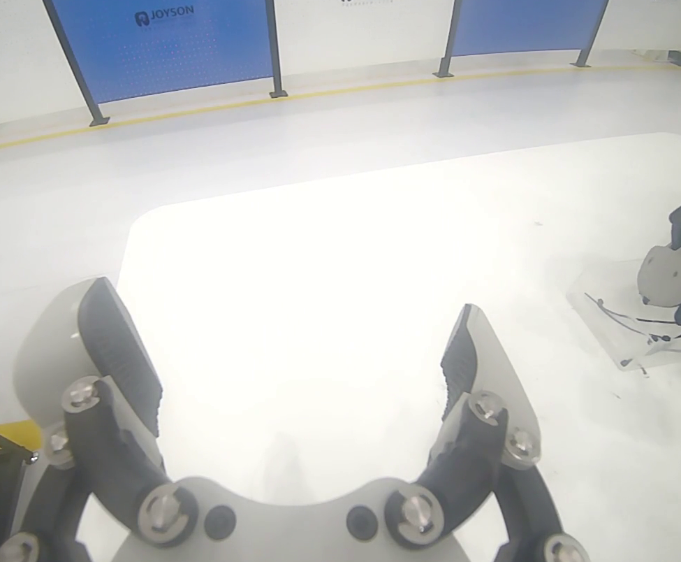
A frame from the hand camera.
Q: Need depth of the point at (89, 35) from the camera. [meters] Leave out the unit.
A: 2.11
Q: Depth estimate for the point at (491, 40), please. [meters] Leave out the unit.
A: 2.96
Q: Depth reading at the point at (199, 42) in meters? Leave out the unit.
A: 2.37
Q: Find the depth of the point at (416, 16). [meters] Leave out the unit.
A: 2.71
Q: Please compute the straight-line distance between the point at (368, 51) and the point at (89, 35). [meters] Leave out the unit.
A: 2.13
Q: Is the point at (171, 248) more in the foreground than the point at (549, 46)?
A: Yes.
